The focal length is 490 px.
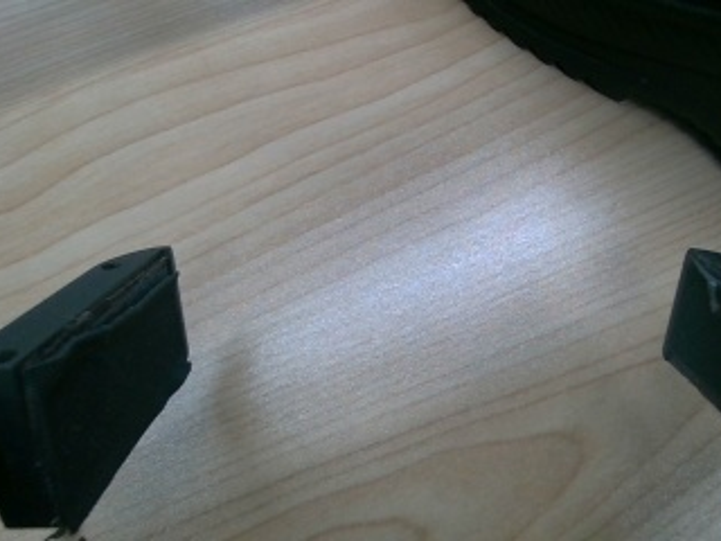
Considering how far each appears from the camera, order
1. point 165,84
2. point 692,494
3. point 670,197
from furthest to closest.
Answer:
1. point 165,84
2. point 670,197
3. point 692,494

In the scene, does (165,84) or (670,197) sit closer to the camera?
(670,197)

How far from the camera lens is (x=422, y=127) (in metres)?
0.13

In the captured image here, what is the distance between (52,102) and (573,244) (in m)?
0.15

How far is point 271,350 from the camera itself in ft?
0.36

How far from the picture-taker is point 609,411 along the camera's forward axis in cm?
10.0

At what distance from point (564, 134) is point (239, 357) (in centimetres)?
10.1

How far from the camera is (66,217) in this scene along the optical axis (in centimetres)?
12.6

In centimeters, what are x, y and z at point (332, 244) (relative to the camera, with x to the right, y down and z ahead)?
(-0.7, -0.6, 11.9)

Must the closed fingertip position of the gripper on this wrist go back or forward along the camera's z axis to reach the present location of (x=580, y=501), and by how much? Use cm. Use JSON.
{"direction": "back", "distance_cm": 1.8}

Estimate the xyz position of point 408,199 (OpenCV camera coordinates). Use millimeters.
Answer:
(12, -18, 123)

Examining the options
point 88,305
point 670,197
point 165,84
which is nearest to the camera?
point 88,305

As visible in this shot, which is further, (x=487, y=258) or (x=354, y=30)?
(x=354, y=30)

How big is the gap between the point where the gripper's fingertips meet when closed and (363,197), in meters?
0.03

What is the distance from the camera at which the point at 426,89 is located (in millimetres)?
138

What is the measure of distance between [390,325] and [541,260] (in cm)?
4.0

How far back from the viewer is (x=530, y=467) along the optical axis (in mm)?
96

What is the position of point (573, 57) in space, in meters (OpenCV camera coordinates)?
(0.059, -0.059, 0.131)

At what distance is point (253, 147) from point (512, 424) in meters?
0.09

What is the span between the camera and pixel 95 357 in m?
0.07

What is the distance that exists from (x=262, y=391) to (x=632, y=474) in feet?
0.26

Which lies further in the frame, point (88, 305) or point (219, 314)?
point (219, 314)

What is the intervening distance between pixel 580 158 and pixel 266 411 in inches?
3.94

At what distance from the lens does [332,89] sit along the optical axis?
139 millimetres

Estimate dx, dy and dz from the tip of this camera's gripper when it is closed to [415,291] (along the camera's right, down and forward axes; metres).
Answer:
(-0.005, -0.001, 0.002)

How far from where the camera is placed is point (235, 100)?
13.9cm

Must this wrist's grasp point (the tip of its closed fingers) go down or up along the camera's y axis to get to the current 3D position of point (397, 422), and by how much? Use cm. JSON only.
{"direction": "down", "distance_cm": 2.5}
